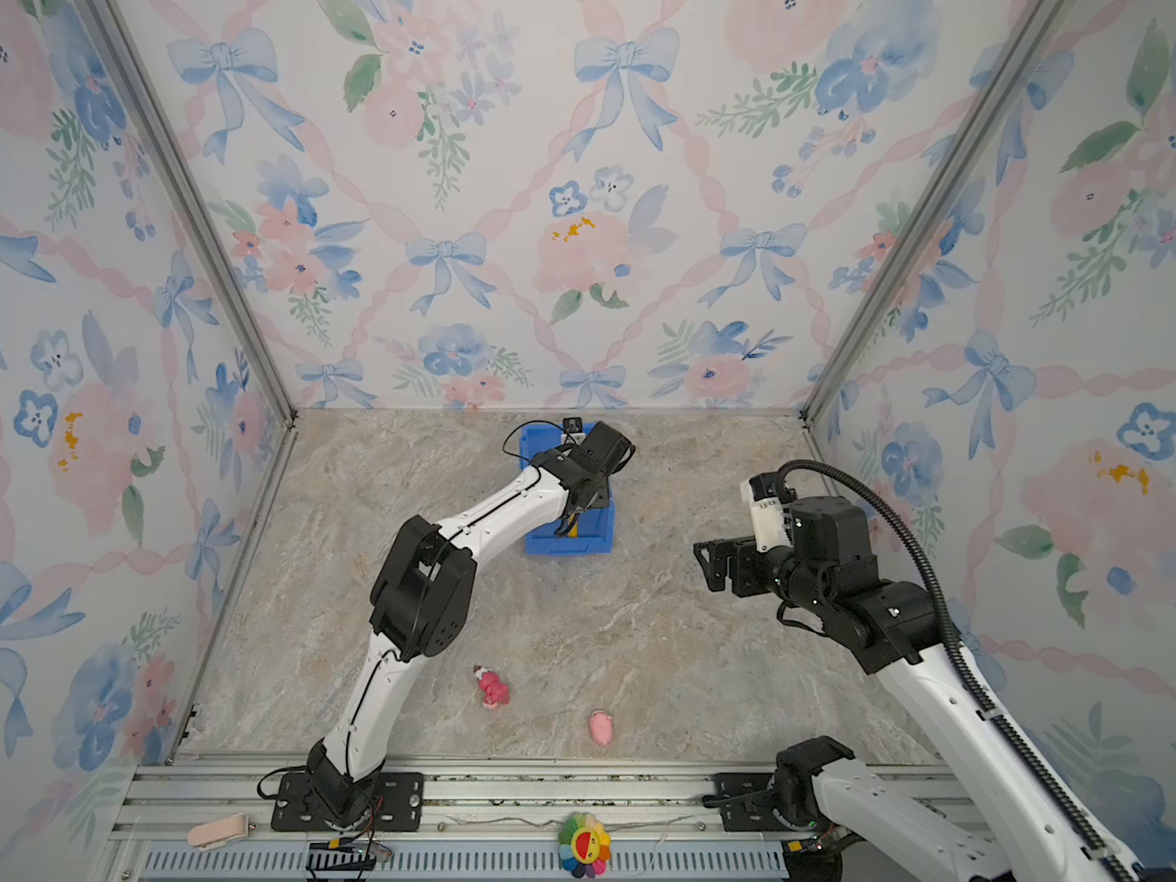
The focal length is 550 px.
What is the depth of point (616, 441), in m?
0.75
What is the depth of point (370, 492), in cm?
109.0
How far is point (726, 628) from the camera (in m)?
0.92
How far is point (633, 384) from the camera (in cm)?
121.2
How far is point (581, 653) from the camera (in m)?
0.89
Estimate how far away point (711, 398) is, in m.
1.24
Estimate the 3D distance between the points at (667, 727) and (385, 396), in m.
0.86
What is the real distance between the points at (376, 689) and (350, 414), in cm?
75.4
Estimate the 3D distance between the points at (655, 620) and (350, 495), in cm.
62.1
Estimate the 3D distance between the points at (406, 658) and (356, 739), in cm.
13.3
